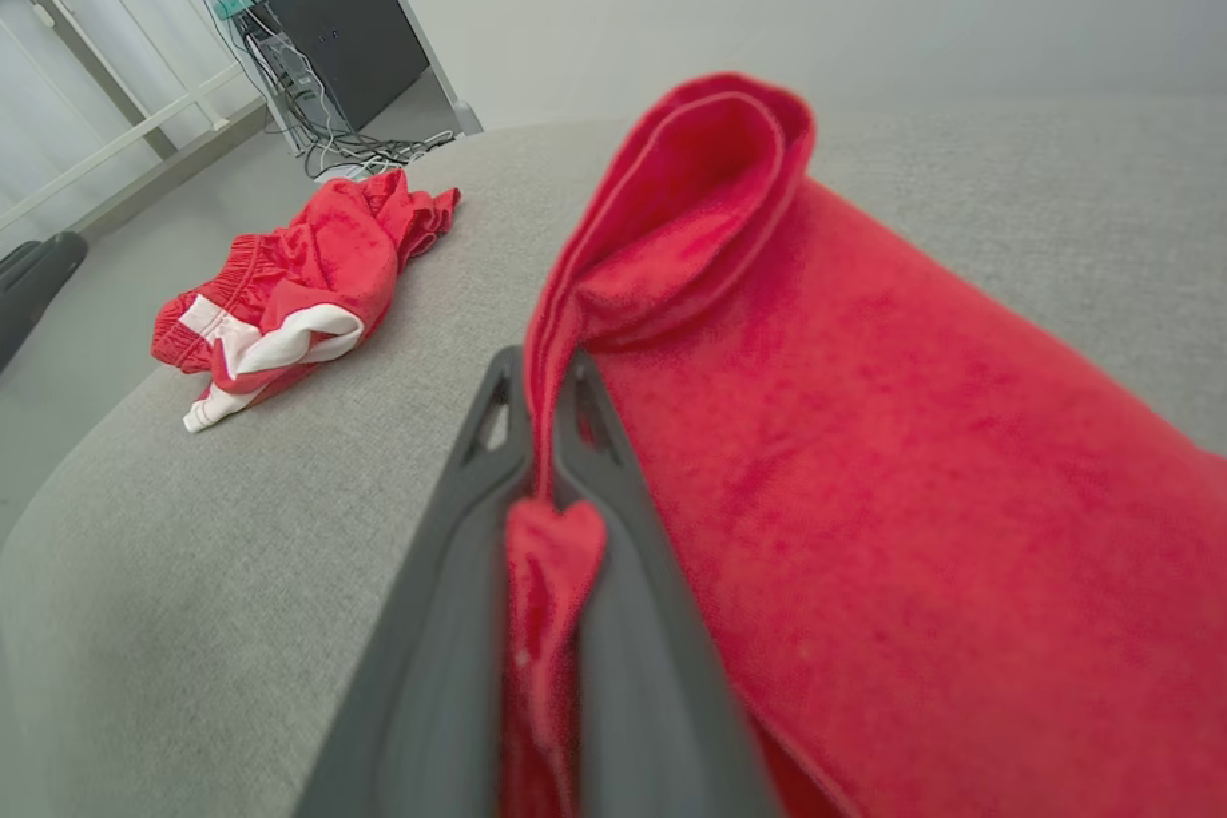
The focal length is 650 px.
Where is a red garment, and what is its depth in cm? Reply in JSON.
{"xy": [222, 328], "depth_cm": 36.3}
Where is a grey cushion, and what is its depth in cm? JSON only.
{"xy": [1172, 225], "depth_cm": 19.9}
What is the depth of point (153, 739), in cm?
22.1
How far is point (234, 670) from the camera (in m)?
0.227
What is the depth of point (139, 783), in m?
0.211
